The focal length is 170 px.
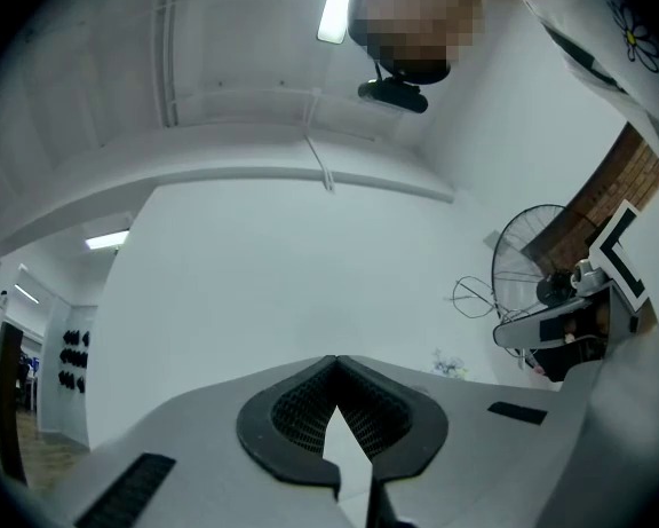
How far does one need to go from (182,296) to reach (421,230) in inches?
45.92

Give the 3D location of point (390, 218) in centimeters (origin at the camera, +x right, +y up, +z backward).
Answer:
(34.7, 26.3, -94.0)

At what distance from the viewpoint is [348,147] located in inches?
54.07

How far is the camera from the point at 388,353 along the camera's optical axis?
0.489 metres

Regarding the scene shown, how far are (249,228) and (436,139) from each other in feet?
7.214

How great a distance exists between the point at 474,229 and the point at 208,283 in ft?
5.936

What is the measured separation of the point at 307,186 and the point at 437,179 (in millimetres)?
1414

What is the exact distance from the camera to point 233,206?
0.727 metres

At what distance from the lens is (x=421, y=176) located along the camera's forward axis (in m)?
1.387

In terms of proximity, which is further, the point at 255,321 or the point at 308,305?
the point at 308,305

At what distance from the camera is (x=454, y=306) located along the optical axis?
66.4 centimetres

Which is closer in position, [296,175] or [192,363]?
[192,363]

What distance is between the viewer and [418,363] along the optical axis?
481mm

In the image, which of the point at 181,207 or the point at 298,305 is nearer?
the point at 298,305

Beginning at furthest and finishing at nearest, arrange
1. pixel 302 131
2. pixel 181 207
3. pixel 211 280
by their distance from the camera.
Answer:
pixel 302 131 → pixel 181 207 → pixel 211 280

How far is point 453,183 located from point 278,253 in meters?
1.848

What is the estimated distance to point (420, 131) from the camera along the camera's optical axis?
165.7 cm

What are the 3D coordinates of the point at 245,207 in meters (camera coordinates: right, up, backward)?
(-0.386, 0.261, -0.736)

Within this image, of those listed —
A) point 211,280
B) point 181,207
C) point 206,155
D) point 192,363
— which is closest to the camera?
point 192,363

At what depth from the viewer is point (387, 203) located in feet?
3.387

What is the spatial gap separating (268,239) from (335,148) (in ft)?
3.633

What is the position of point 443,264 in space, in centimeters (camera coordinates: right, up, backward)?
(59.8, 0.4, -81.3)

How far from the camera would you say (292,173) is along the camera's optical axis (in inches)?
37.31
